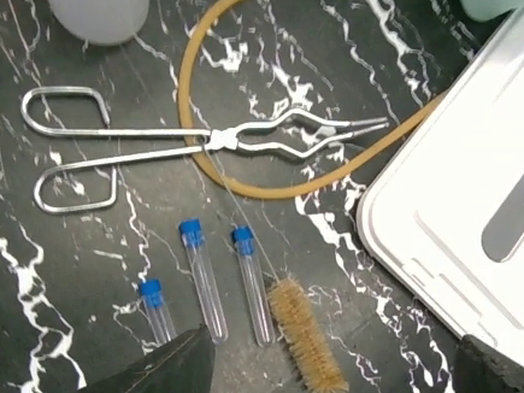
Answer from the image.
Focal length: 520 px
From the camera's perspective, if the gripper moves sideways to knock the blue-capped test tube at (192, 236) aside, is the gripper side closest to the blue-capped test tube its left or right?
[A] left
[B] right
[A]
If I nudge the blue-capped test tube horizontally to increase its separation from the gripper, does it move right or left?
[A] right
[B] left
[B]
